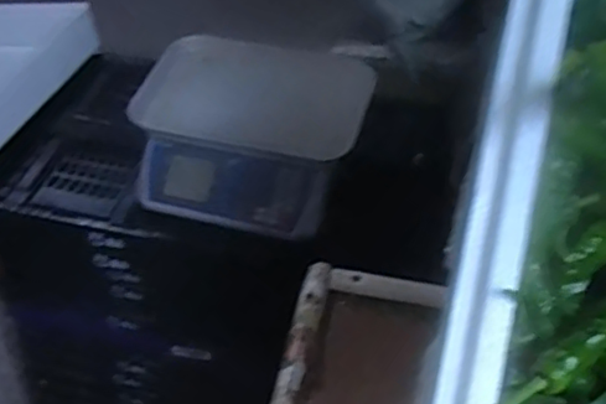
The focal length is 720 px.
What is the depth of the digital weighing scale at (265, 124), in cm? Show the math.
Endpoints: (127, 105), (347, 153)
Physical size: about 29.4 cm
Size in pixels = sqrt((347 - 127)^2 + (153 - 105)^2) = 225 px
Distance from the camera = focal length * physical size / size in pixels = 720 * 29.4 / 225 = 94.1 cm
